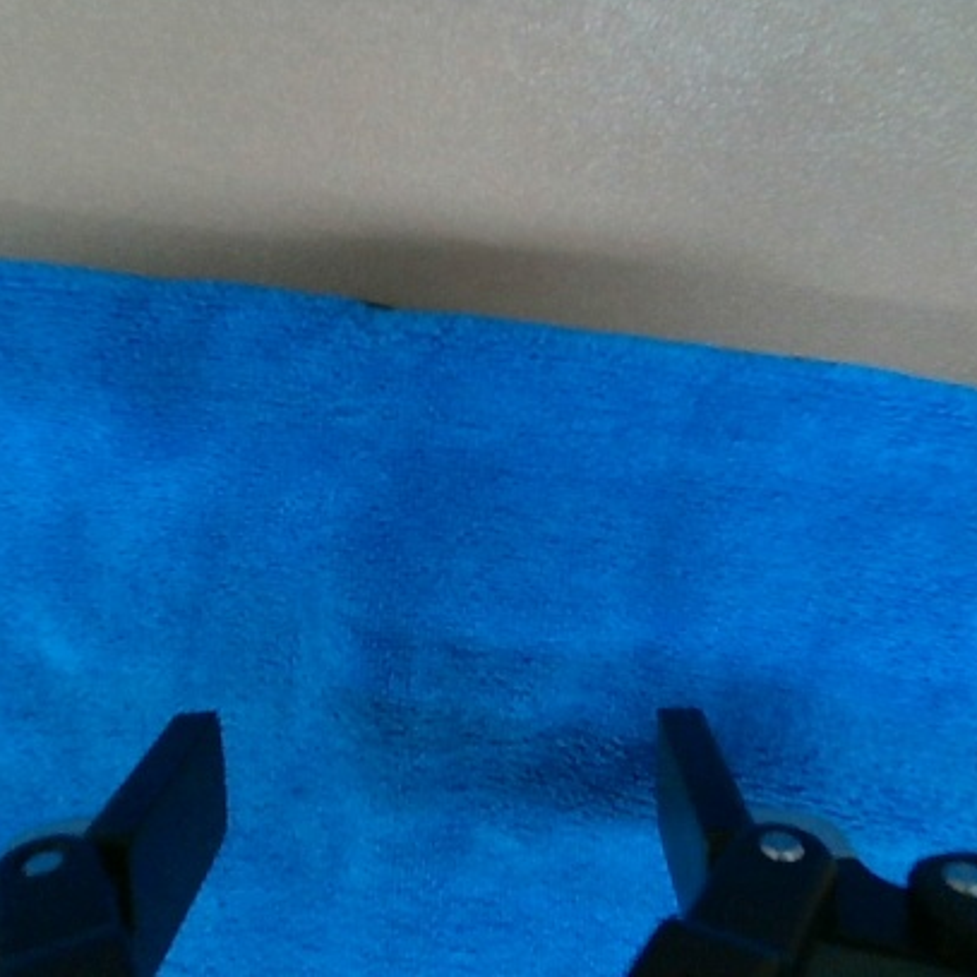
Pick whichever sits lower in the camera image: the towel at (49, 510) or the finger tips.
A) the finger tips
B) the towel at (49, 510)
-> A) the finger tips
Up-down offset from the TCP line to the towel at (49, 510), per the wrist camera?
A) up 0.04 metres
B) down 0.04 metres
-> A) up 0.04 metres
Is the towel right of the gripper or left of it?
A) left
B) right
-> A) left
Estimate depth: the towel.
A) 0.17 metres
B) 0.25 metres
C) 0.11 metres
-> A) 0.17 metres
